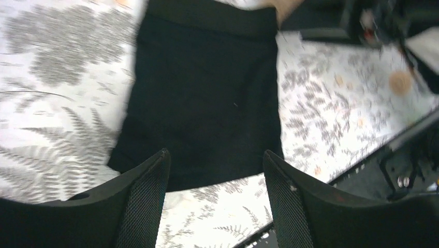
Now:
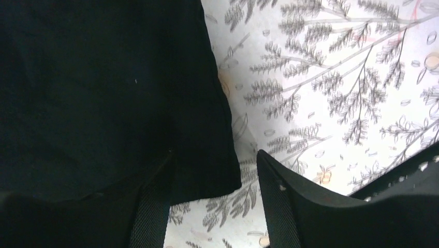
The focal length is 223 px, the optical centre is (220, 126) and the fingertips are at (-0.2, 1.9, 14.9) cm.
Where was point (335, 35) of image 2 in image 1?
[325, 103]
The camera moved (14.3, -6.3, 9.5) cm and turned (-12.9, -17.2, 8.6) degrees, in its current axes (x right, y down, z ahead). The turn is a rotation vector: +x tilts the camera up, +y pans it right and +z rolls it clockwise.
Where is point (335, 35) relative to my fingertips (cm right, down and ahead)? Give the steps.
In image 1: (325, 103)
Lens distortion: small
Corrected for the turn = (325, 103) rotated by (12.9, 17.2, -8.6) degrees = (425, 11)
Parallax in x = 425 - 335 = 90 px
Pixels from centre = 425 - 220 = 205 px
Depth = (focal length × move right - pixels from centre × move ahead) / parallax = (223 × 14.3 - 205 × 9.5) / 90 = (3188.9 - 1947.5) / 90 = 1241.4 / 90 = 13.8 cm
Right of the camera = (x - centre x) × depth / focal length = (335 - 220) × 13.8 / 223 = 7.1 cm
Down from the camera = (y - centre y) × depth / focal length = (35 - 126) × 13.8 / 223 = -5.6 cm
Offset = (right, down, depth) - fingertips = (7.1, -5.6, 13.8) - (-0.2, 1.9, 14.9) = (7.3, -7.5, -1.1) cm
Between the fingers? no
